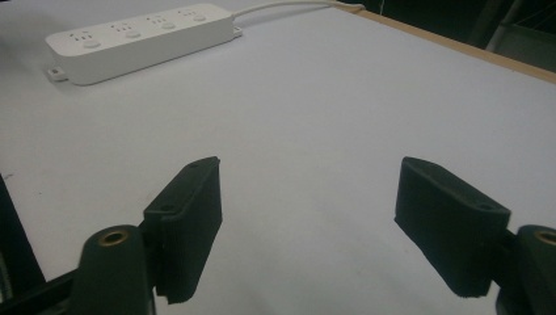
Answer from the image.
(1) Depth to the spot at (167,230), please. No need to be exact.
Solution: 7 centimeters.
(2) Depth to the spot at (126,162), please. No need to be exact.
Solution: 22 centimeters.
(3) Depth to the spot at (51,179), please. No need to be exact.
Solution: 20 centimeters.
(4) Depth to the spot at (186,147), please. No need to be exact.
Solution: 23 centimeters.
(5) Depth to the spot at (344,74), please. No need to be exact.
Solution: 34 centimeters.
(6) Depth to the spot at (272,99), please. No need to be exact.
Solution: 29 centimeters.
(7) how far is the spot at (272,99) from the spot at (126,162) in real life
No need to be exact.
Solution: 15 centimeters.
